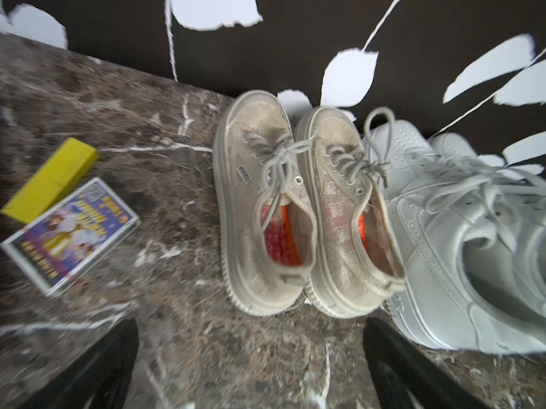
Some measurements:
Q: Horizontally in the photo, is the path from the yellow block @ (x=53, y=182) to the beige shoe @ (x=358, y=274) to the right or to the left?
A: Right.
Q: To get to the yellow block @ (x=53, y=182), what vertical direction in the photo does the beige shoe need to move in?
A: Up.
